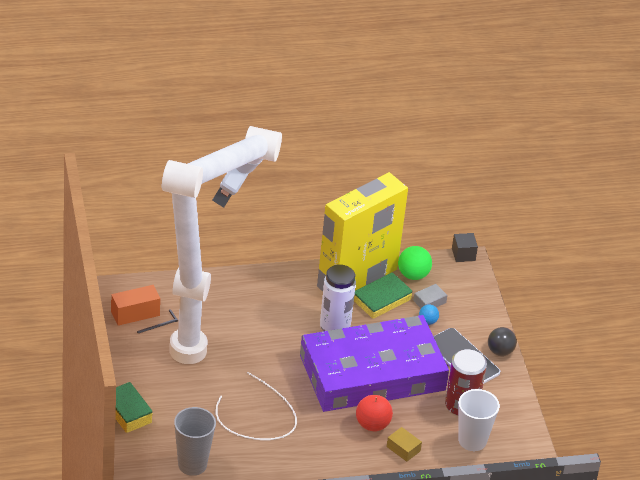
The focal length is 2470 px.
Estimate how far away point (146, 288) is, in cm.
480.4
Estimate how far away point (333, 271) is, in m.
4.740
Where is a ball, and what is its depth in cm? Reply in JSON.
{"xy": [502, 341], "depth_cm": 477.0}
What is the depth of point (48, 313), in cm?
587.4
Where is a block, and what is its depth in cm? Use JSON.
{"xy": [135, 305], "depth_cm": 477.2}
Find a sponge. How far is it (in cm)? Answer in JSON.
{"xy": [382, 295], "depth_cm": 487.2}
